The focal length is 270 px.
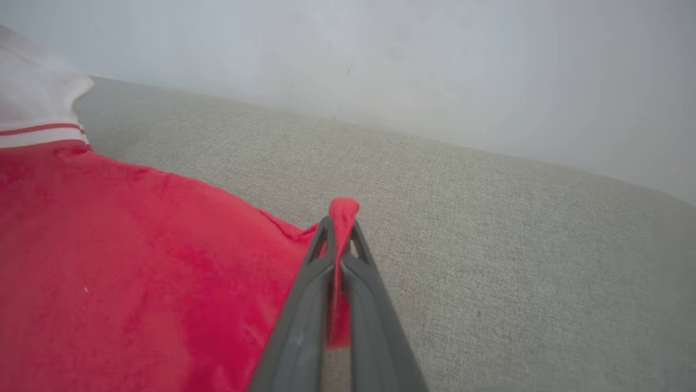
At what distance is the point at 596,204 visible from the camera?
8.07 inches

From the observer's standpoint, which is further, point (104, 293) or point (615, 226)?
point (615, 226)

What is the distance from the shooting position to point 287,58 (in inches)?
15.35

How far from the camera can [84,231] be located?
161 millimetres

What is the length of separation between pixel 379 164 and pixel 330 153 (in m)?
0.039

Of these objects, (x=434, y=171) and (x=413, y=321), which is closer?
(x=413, y=321)

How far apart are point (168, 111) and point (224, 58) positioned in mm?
222

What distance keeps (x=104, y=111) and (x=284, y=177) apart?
0.601 ft

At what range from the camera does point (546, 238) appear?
0.179 m

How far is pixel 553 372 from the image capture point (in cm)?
13.0

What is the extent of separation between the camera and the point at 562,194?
0.208 m

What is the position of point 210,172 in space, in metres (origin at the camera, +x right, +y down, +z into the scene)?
(-0.098, -0.016, 0.191)

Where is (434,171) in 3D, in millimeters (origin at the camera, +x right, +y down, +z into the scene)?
(68, -18, 208)

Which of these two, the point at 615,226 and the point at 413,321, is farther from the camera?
the point at 615,226

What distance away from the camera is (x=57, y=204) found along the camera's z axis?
0.168m

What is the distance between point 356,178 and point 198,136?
0.132 m

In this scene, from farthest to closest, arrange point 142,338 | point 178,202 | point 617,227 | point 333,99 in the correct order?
point 333,99
point 617,227
point 178,202
point 142,338

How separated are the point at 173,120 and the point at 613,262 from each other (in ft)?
1.142

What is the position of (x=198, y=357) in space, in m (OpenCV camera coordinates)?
(-0.074, 0.081, 0.130)

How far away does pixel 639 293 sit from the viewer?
16.0 cm

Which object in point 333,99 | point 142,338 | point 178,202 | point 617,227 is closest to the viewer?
point 142,338

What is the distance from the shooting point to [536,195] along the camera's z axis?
203 mm

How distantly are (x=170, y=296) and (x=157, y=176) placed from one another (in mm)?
82
